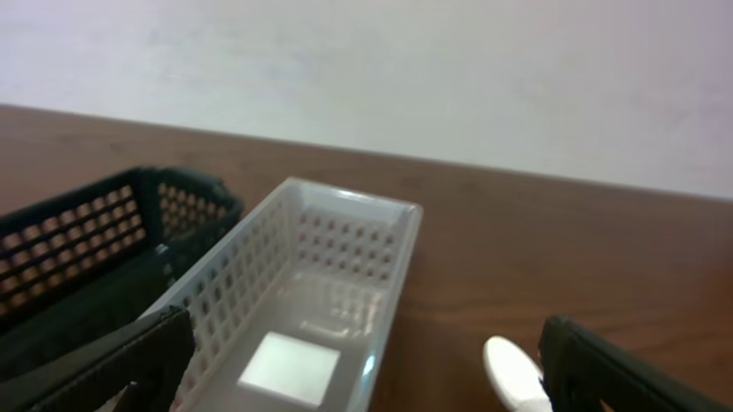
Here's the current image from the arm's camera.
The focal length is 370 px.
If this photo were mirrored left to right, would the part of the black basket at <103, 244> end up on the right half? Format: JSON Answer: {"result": "yes"}
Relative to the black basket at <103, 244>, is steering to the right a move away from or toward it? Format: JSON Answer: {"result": "away from"}
